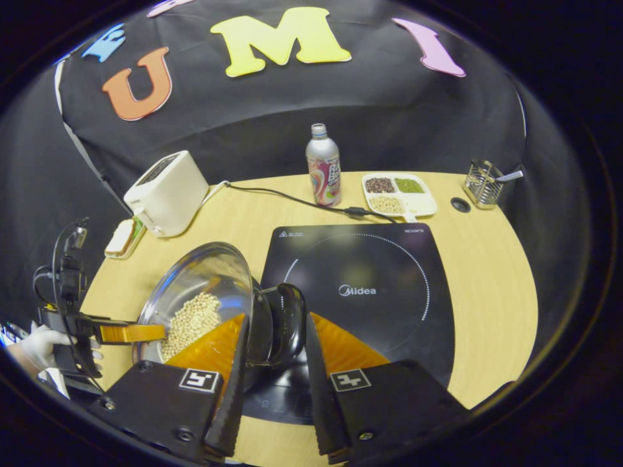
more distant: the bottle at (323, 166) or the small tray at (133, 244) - the small tray
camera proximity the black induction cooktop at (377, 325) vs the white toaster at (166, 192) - the black induction cooktop
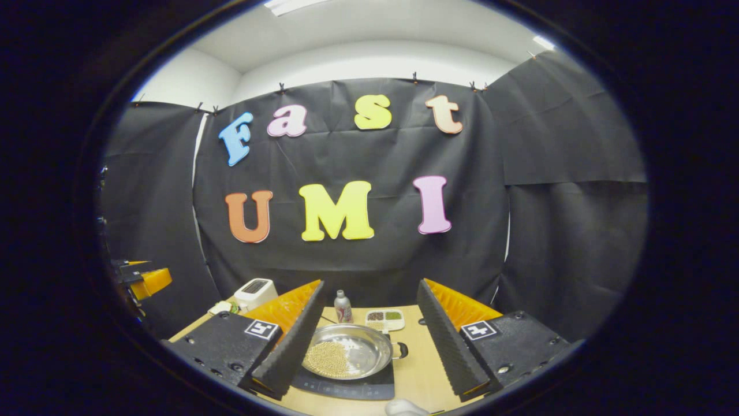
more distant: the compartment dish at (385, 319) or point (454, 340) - the compartment dish at (385, 319)
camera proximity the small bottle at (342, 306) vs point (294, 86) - the small bottle at (342, 306)
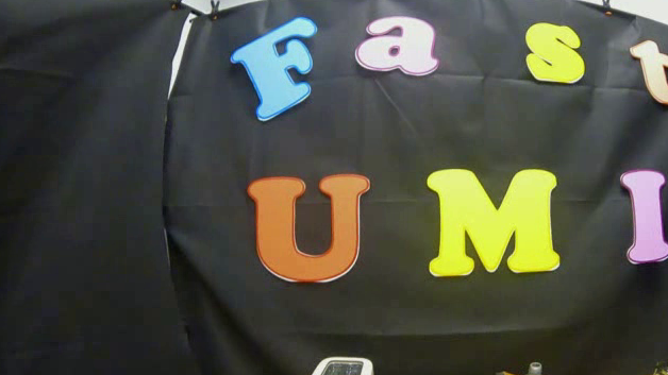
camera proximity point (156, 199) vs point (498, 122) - point (498, 122)
